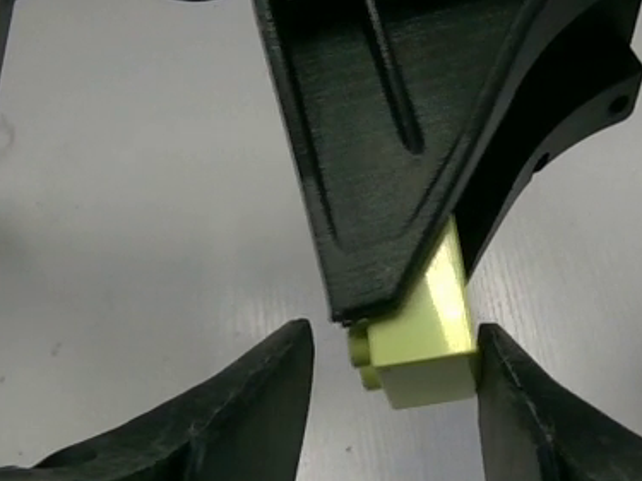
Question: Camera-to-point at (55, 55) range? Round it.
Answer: 65 centimeters

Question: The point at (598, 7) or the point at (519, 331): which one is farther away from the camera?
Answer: the point at (519, 331)

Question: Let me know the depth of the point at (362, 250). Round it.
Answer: 12 centimeters

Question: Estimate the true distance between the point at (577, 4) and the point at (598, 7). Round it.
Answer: 3 centimeters

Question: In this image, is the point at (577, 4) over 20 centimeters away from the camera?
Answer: no

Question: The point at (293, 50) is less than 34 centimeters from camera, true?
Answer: yes

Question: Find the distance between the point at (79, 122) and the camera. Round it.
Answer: 60 centimeters

